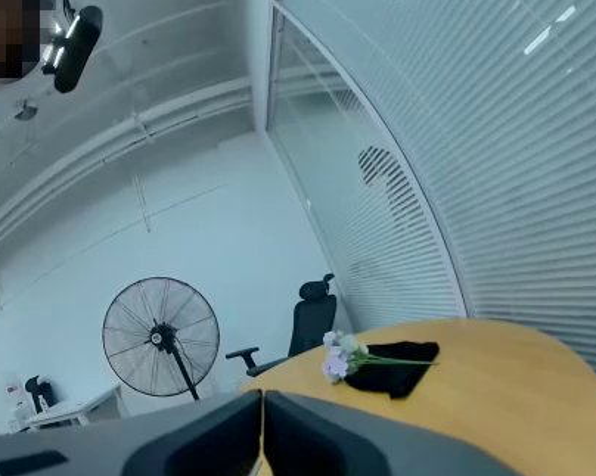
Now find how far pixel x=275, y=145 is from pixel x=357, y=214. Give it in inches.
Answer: 46.4
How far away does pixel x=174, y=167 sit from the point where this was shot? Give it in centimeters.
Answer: 200.1
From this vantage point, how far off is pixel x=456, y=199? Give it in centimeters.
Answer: 61.1
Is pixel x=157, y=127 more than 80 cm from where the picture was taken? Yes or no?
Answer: yes
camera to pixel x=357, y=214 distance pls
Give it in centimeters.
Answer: 118.0
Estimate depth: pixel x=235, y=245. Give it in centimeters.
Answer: 187.6
